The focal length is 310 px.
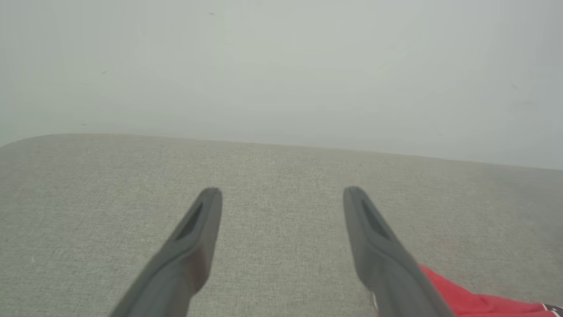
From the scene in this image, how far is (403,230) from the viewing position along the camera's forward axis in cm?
31.1

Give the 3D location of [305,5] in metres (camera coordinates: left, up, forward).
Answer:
(-0.041, 0.260, 0.535)

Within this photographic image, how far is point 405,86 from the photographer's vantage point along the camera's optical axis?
59.9 cm

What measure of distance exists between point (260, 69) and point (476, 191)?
41.1 cm

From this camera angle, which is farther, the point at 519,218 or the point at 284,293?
the point at 519,218

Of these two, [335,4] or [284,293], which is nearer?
[284,293]

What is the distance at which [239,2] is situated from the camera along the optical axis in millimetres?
533

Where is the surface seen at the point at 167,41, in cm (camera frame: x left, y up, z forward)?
(20.3, 20.8, 56.4)

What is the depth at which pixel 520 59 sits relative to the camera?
572 mm

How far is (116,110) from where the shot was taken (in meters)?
0.626

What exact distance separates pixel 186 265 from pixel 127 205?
0.282 meters

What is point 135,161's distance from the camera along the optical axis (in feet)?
1.326

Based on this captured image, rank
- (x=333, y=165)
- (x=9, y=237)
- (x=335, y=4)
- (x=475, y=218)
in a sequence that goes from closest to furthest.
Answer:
(x=9, y=237), (x=475, y=218), (x=333, y=165), (x=335, y=4)

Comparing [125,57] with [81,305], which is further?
[125,57]

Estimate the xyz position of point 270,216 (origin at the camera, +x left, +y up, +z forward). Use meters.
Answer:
(0.011, -0.060, 0.318)

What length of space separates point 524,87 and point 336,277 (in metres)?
0.610

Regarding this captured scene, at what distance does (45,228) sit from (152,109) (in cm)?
37.6

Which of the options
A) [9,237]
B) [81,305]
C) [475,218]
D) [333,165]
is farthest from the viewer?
[333,165]

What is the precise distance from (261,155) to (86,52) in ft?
1.298

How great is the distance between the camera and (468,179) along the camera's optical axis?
423mm

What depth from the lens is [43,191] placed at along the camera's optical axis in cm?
33.6

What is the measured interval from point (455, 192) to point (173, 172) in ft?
1.177

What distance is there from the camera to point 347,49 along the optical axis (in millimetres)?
567
